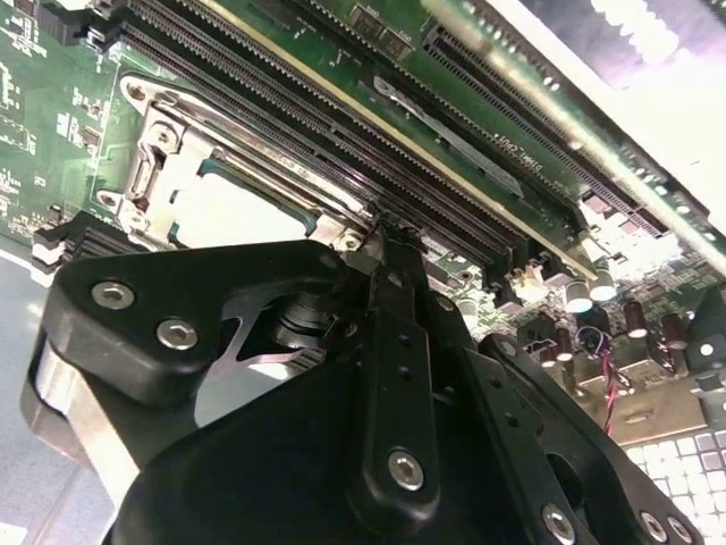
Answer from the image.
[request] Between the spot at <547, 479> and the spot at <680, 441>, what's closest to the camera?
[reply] the spot at <547, 479>
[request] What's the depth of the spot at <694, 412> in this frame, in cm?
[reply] 15.7cm
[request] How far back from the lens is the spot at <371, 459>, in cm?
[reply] 6.1cm
